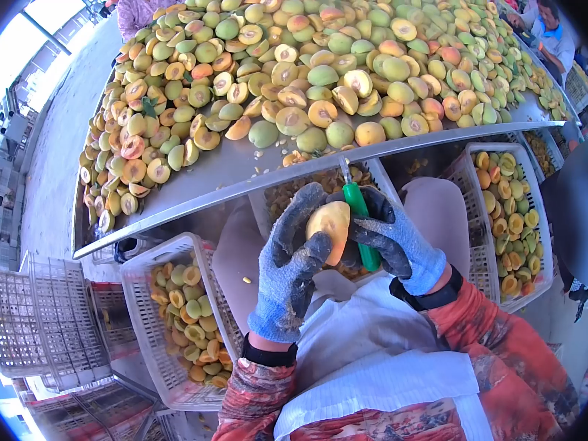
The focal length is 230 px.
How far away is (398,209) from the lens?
233 millimetres

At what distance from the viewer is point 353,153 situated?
0.386 meters

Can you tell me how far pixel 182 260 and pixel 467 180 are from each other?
3.285 ft

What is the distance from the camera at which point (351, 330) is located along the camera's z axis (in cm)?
30.7

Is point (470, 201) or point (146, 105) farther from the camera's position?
point (470, 201)

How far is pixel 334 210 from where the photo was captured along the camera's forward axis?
0.730 ft

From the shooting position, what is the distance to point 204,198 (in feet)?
1.315

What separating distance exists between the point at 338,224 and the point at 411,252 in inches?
3.37

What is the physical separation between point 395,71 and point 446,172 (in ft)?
1.607

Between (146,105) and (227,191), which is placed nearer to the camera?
(227,191)

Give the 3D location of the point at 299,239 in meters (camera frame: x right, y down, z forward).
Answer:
(0.006, 0.019, 0.236)

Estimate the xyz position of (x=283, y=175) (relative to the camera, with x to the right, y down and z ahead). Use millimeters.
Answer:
(-18, -79, 391)

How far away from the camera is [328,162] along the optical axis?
0.383m

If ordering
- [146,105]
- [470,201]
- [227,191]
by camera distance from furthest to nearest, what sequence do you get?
1. [470,201]
2. [146,105]
3. [227,191]

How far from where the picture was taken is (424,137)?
0.370m

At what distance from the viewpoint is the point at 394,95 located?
1.299ft

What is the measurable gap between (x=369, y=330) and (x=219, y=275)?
339mm

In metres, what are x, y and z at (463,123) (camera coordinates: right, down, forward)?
(0.419, -0.243, 0.402)

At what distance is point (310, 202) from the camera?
23.5cm

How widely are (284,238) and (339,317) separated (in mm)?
207

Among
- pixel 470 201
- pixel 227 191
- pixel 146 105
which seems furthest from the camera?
pixel 470 201

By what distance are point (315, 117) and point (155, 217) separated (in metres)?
0.395
